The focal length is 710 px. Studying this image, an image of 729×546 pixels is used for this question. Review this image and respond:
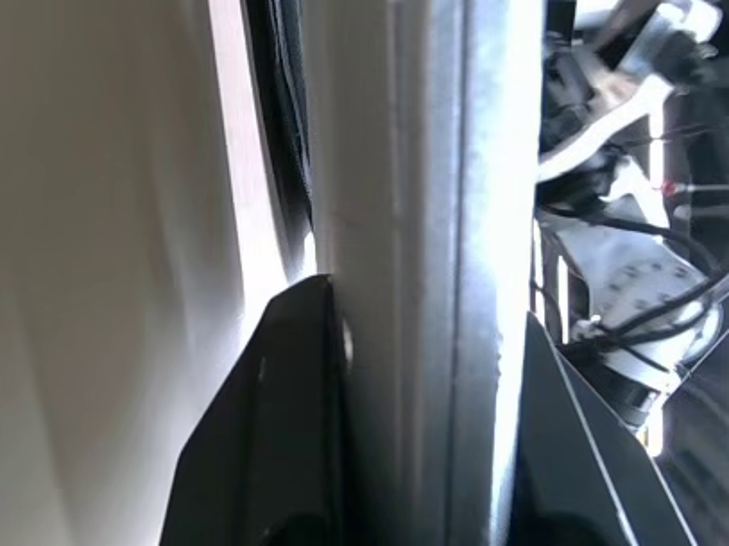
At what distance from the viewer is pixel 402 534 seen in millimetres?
63

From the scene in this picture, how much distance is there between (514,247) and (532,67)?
15 mm

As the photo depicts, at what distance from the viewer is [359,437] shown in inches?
2.61

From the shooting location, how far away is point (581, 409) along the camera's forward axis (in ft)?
0.235

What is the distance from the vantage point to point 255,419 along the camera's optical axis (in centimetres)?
6.7

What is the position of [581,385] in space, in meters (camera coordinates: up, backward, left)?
(-0.012, -0.075, -0.022)

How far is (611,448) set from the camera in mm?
70

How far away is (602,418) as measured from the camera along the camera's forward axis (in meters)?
0.073

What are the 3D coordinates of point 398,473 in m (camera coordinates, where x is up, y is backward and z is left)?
(-0.017, -0.062, -0.003)

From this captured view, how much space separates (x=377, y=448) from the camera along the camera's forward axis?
6.4cm

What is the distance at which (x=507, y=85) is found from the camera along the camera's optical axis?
56 millimetres

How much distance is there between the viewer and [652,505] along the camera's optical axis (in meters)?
0.065

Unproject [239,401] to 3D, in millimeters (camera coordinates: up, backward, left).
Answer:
(-13, -70, 12)
